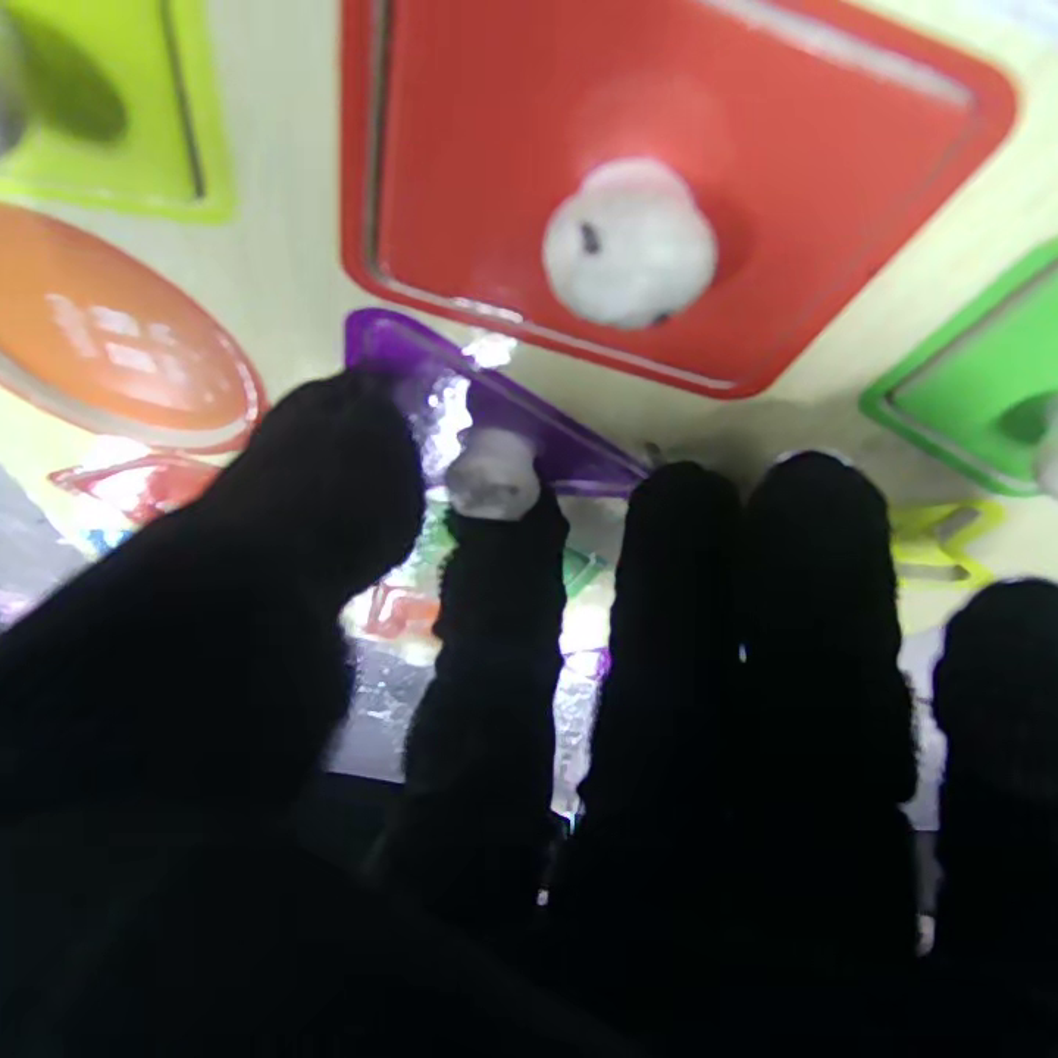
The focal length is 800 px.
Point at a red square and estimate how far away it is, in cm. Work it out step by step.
Position in the image: (669, 193)
Edge pixels: (341, 199), (947, 199)
Span in the image = 947 - 341 = 606 px
Physical span: about 5.6 cm
Depth = focal length * physical span / span in the image = 800 * 5.6 / 606 = 7.4 cm
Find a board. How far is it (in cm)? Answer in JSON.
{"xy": [285, 178], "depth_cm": 7.7}
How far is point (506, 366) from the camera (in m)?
0.099
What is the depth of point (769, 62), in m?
0.060
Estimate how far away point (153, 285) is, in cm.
9.5
